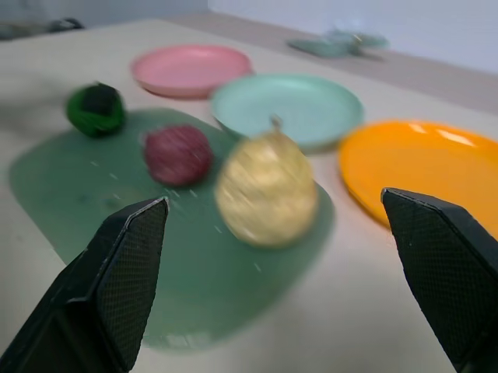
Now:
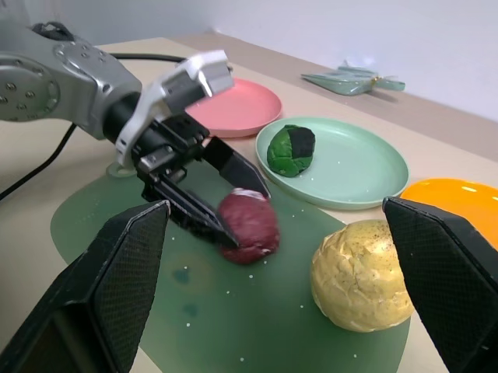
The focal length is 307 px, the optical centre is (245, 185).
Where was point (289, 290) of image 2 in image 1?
[209, 214]
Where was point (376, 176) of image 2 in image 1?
[332, 122]
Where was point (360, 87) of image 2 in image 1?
[343, 47]
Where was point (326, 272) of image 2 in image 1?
[223, 186]
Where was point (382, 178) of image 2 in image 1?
[337, 124]
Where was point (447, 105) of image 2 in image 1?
[440, 61]
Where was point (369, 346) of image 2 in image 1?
[272, 259]
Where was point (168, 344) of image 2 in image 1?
hidden
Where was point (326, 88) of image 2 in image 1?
[309, 52]
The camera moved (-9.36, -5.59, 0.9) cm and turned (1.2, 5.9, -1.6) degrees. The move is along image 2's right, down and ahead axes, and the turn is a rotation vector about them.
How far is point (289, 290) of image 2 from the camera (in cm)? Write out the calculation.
Match in image 1: (209, 214)
Lens distortion: small
Corrected for the turn = (209, 214) rotated by (-1.2, -5.9, 1.6) degrees = (175, 220)
Shift in x = 175 - 289 = -114 px
Pixels from centre = 175 - 245 = -70 px
Depth = (focal length * move right - pixels from centre * move ahead) / shift = (307 * (-9.36) - (-70) * 0.9) / (-114) = (-2873.52 - (-63)) / (-114) = -2810.52 / (-114) = 24.7 cm
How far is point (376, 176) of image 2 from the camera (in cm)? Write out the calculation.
Match in image 1: (332, 122)
Lens distortion: small
Corrected for the turn = (332, 122) rotated by (-1.2, -5.9, 1.6) degrees = (300, 132)
Shift in x = 300 - 376 = -76 px
Pixels from centre = 300 - 245 = 55 px
Depth = (focal length * move right - pixels from centre * move ahead) / shift = (307 * (-9.36) - 55 * 0.9) / (-76) = (-2873.52 - 49.5) / (-76) = -2923.02 / (-76) = 38.5 cm
